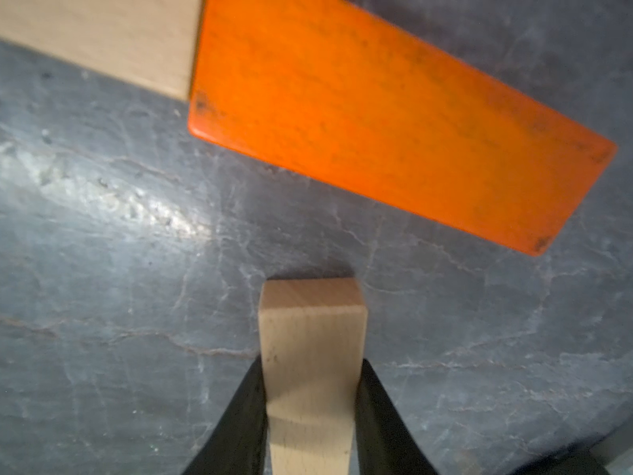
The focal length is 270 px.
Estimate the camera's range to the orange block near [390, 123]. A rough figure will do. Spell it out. five centimetres
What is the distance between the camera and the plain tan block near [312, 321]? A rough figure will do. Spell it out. seven centimetres
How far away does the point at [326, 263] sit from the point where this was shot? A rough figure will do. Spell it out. eight centimetres
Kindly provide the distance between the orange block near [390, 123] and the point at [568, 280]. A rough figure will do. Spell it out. nine centimetres
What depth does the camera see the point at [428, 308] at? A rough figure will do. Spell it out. nine centimetres
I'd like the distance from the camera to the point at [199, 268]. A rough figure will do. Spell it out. eight centimetres
